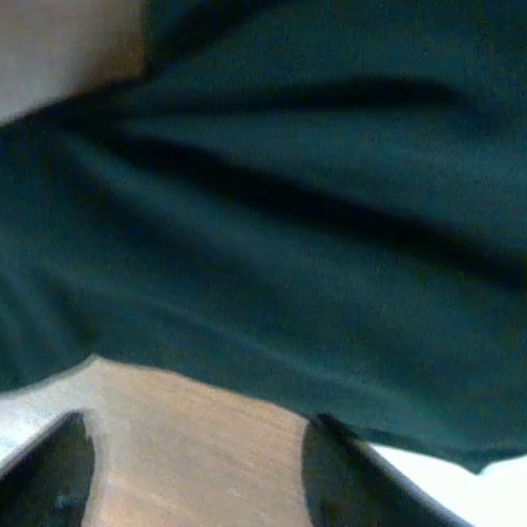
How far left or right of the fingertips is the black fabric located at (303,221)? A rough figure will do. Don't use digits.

Forty-six millimetres right

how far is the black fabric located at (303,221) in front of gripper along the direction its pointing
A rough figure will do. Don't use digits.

One hundred twenty-six millimetres

